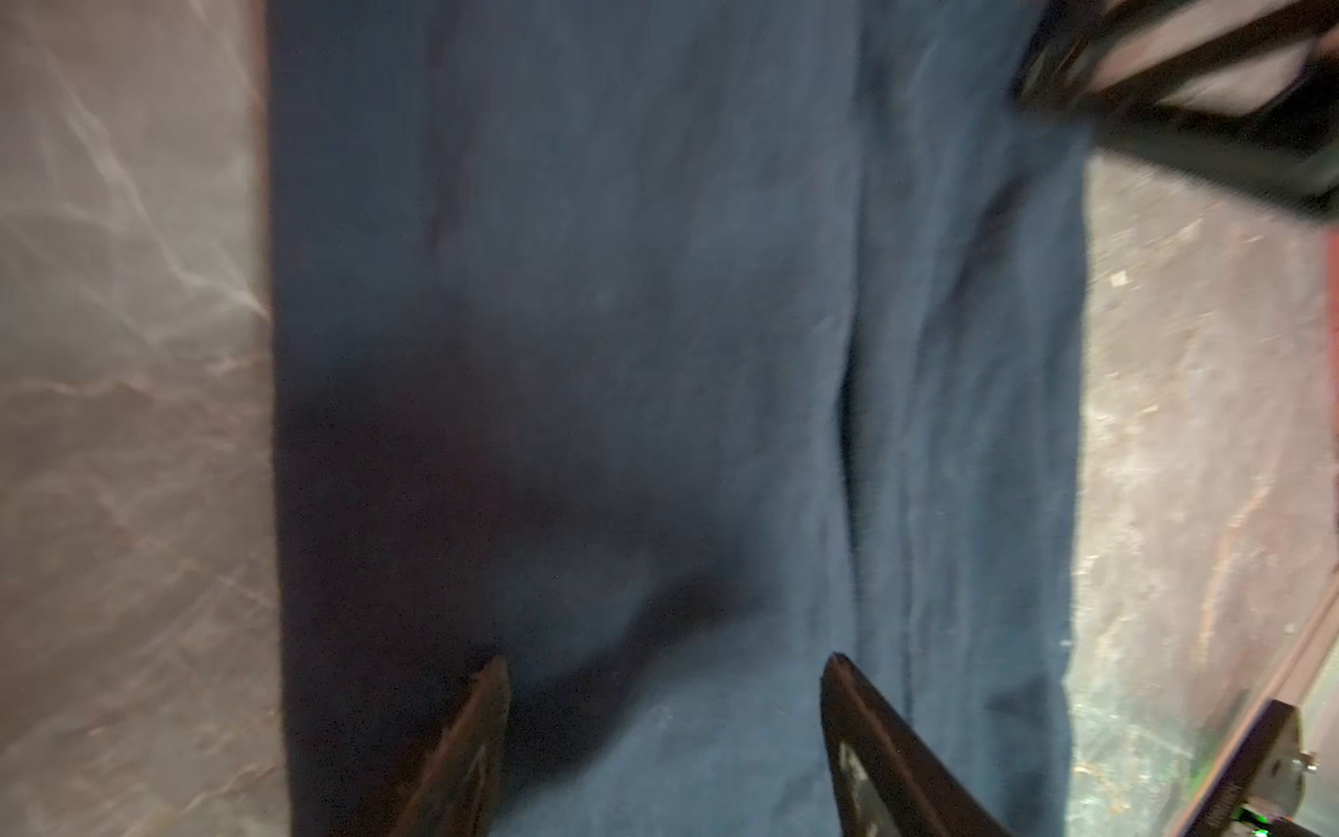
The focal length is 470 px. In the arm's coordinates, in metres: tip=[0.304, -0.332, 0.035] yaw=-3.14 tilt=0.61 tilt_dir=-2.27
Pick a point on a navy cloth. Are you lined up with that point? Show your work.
Navy cloth: pixel (681, 268)
Spot straight below the gripper: (625, 641)
Offset right in the picture ≈ 0.009 m
Offset up in the picture ≈ 0.081 m
Picture right, in the arm's axes = (cos(yaw), sin(yaw)) = (cos(-3.14), sin(-3.14)) = (-1.000, -0.002)
Picture up, in the arm's axes = (-sin(yaw), cos(yaw)) = (0.002, -1.000)
Move = offset right * picture right + offset up * picture up = 0.009 * (-1.000, -0.002) + 0.081 * (0.002, -1.000) = (-0.009, -0.081) m
Target = tip + move = (0.304, -0.332) + (-0.009, -0.081) = (0.295, -0.413) m
Length of the move = sqrt((-0.009)^2 + (-0.081)^2) = 0.081 m
Lined up (within 0.02 m)? 0.081 >= 0.02, so no
